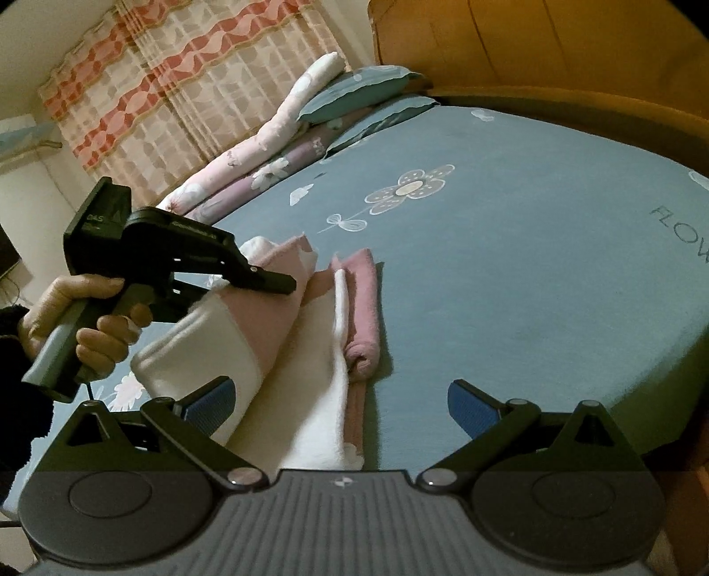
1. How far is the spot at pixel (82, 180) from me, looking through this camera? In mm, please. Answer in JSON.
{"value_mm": 2235}
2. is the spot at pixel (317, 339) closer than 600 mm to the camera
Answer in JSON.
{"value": true}
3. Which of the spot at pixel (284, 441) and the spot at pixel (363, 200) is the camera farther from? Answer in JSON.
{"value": "spot at pixel (363, 200)"}
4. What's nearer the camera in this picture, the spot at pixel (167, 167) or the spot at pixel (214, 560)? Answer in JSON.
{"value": "spot at pixel (214, 560)"}
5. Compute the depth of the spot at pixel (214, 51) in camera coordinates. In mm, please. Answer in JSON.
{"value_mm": 1850}
